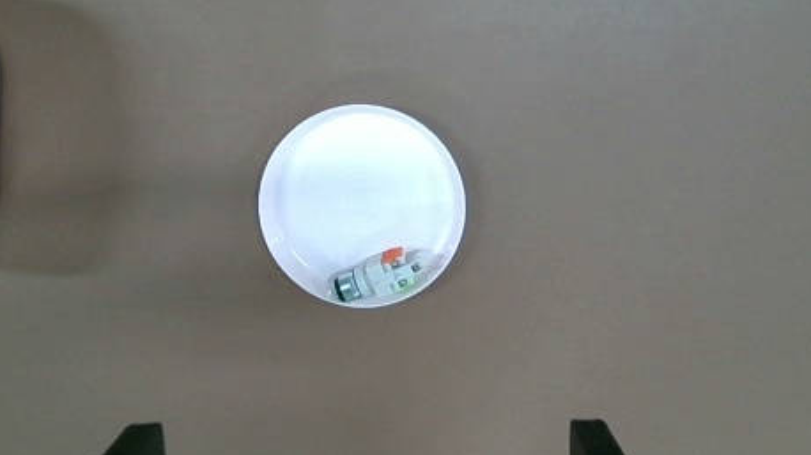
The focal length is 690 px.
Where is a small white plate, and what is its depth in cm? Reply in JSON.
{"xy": [360, 181], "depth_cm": 61.8}
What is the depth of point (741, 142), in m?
0.61
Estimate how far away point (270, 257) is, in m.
0.64
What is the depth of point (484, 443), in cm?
66.5
